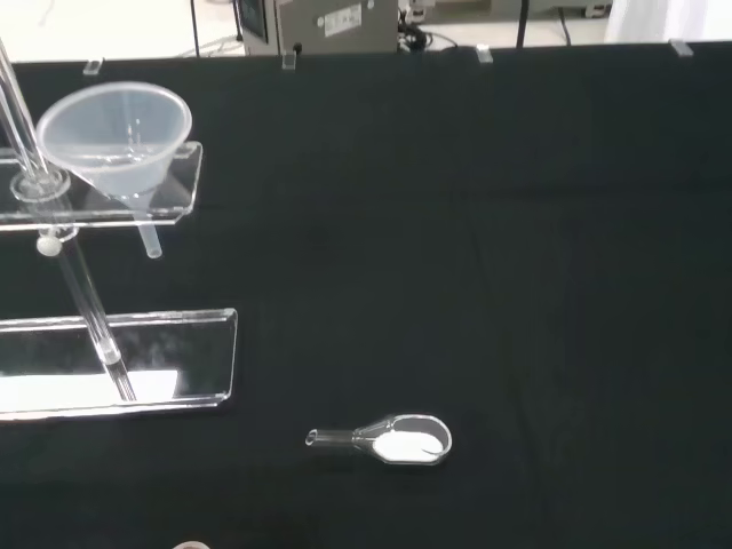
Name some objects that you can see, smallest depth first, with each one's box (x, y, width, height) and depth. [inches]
- translucent plastic funnel: [37, 82, 155, 175]; 18.0 in
- white powder: [373, 431, 71, 31]; 20.2 in
- clear glass scoop: [305, 414, 147, 52]; 20.3 in
- clear acrylic funnel stand: [0, 41, 237, 380]; 22.8 in
- metal clip: [82, 58, 22, 19]; 37.2 in
- metal clip: [283, 51, 14, 19]; 38.1 in
- metal clip: [476, 43, 17, 21]; 38.9 in
- metal clip: [669, 39, 25, 19]; 39.4 in
- gray metal box: [276, 0, 122, 55]; 67.4 in

